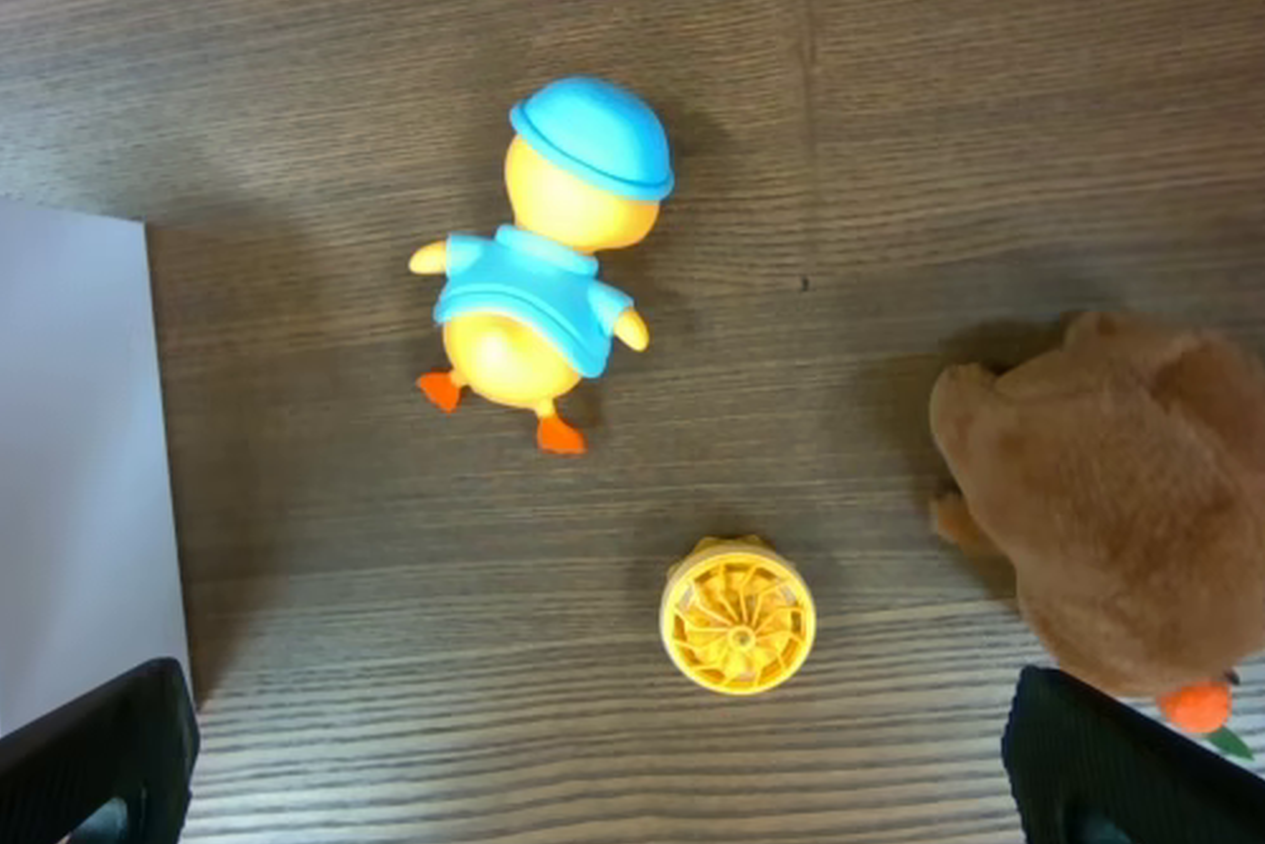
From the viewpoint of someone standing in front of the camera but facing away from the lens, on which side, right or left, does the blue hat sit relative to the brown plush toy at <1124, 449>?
left
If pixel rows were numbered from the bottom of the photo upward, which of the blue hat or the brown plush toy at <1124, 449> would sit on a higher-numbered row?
the blue hat
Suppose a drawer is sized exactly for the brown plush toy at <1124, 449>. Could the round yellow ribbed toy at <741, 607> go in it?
yes
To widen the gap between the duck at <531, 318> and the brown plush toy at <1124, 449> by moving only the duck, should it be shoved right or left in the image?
left
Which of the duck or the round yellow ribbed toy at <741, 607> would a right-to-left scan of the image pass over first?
the round yellow ribbed toy
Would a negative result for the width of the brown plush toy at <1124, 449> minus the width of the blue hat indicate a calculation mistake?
yes
